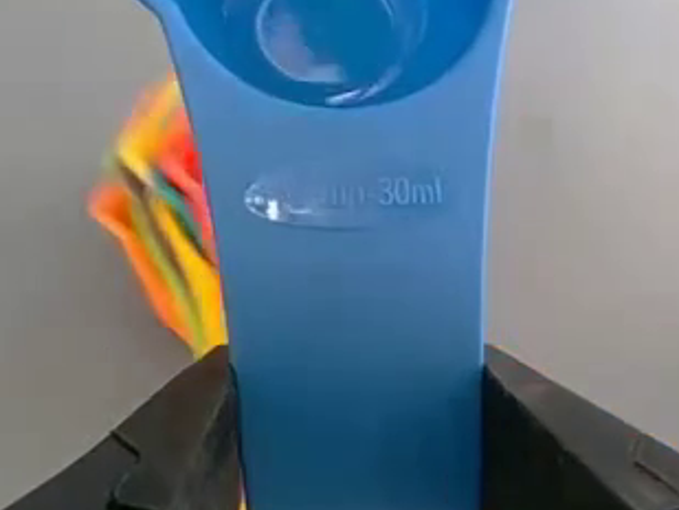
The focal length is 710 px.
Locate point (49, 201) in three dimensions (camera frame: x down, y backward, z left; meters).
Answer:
(-0.019, -0.244, 0.101)

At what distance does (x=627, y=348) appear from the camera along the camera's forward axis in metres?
0.275

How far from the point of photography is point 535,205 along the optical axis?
0.289 metres

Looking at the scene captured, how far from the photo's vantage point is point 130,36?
0.277 m

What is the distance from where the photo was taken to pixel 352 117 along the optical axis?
8.7 cm

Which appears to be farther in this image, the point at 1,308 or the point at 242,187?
the point at 1,308

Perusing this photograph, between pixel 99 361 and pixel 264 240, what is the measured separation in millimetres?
158

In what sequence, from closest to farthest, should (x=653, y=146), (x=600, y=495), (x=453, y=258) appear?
(x=600, y=495) < (x=453, y=258) < (x=653, y=146)

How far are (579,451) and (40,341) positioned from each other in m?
0.194

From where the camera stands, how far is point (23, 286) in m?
0.231

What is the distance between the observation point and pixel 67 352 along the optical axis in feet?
0.745

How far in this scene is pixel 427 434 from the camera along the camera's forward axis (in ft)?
0.319

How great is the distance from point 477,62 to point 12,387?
18.9 cm

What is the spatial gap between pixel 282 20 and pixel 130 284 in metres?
0.160

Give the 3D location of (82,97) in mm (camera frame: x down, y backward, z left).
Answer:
(-58, -262, 95)

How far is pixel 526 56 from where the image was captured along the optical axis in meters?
0.318

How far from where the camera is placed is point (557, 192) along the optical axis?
29.4cm

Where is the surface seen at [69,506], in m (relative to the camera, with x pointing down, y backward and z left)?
(0.021, -0.060, 0.023)

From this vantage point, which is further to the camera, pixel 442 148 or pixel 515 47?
pixel 515 47

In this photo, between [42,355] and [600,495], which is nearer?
[600,495]

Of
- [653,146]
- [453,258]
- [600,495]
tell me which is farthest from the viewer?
[653,146]

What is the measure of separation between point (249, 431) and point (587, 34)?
29.4cm
